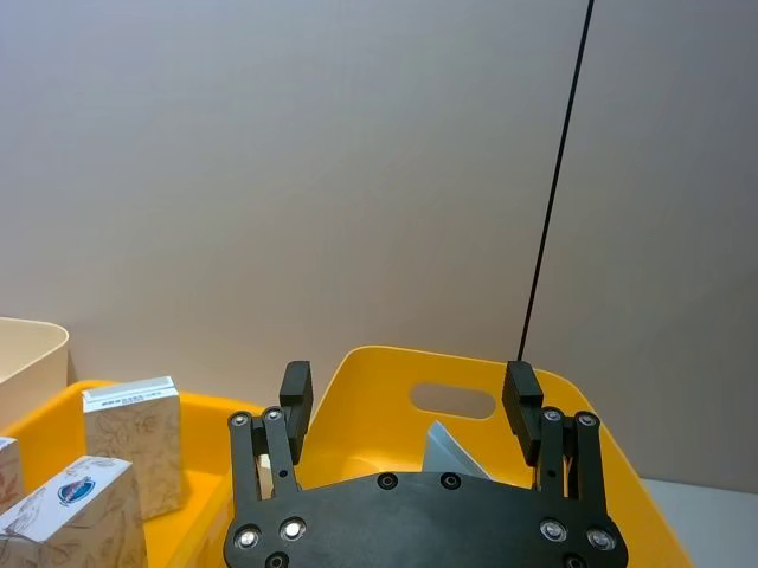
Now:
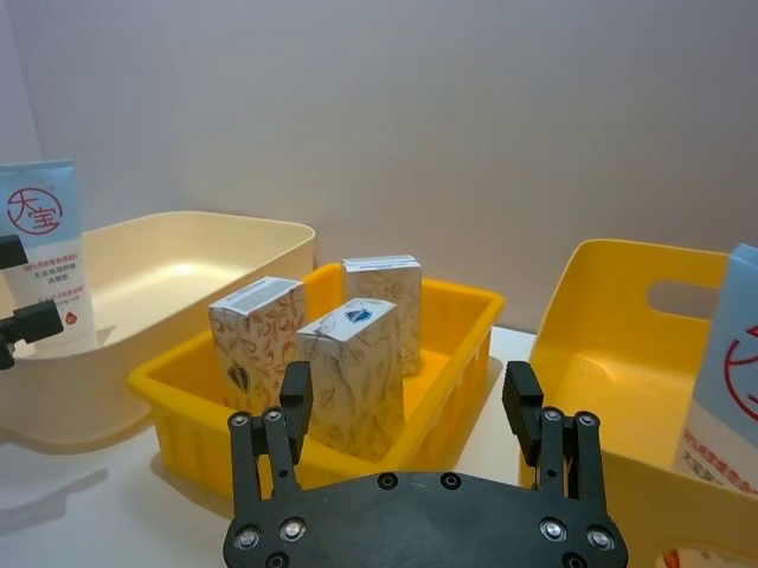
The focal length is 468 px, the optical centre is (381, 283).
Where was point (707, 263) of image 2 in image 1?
[455, 367]
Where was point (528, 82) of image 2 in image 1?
[297, 195]
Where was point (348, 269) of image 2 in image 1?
[86, 407]
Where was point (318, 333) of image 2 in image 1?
[9, 532]
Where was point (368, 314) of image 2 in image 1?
[90, 486]
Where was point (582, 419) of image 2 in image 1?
on the gripper
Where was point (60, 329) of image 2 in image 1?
out of view
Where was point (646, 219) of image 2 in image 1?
[407, 325]
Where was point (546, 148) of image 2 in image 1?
[317, 257]
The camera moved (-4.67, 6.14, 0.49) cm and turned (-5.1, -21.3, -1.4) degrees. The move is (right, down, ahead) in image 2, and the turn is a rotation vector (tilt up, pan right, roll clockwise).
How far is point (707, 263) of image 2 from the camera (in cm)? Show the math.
Match in image 1: (455, 367)
Lens distortion: small
Without the rotation = (455, 367) rotated by (5.1, 21.3, 1.4) degrees = (650, 337)
Shift in y = 337 - 263 = 74 px
Pixels from centre = 337 - 283 = 54 px
Depth = (focal length × move down - pixels from centre × move ahead) / shift = (468 × 6.14 - 54 × 0.49) / 74 = (2873.52 - 26.46) / 74 = 2847.06 / 74 = 38.5 cm
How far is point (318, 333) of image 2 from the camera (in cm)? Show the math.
Match in image 1: (9, 532)
Lens distortion: small
Without the rotation = (9, 532) rotated by (5.1, 21.3, 1.4) degrees = (240, 437)
Shift in y = 437 - 333 = 104 px
Pixels from centre = 437 - 283 = 154 px
Depth = (focal length × move down - pixels from centre × move ahead) / shift = (468 × 6.14 - 154 × 0.49) / 104 = (2873.52 - 75.46) / 104 = 2798.06 / 104 = 26.9 cm
